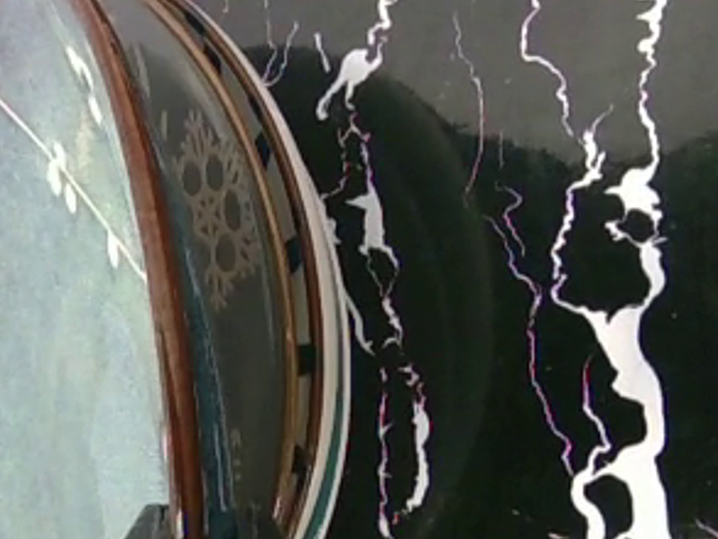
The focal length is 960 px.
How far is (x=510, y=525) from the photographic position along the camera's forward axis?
220 millimetres

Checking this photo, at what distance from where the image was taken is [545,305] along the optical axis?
221mm

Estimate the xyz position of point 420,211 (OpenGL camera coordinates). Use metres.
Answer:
(0.014, 0.013, -0.242)

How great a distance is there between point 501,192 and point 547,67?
0.028 m

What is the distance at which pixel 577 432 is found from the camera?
0.214 meters

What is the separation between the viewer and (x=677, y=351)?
20.4 centimetres

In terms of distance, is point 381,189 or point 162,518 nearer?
point 162,518

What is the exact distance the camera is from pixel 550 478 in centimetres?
21.6

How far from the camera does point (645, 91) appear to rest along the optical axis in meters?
0.214

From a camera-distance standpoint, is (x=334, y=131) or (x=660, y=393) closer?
(x=660, y=393)

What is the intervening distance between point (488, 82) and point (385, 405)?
8.0cm

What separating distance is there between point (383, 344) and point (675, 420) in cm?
7.2

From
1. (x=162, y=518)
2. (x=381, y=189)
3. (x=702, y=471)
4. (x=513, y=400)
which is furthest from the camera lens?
(x=381, y=189)

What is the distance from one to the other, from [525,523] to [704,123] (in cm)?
9.1

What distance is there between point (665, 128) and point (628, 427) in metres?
0.061

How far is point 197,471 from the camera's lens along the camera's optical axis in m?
0.122

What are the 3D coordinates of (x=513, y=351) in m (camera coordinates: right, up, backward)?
(0.034, -0.019, -0.224)

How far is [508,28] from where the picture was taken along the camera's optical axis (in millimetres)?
233

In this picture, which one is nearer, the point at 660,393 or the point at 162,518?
the point at 162,518

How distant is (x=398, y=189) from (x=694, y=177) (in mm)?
70

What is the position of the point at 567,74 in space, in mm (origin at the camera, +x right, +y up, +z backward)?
(44, 41, -224)

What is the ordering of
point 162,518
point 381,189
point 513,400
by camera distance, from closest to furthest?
point 162,518
point 513,400
point 381,189

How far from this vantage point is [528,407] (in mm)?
221
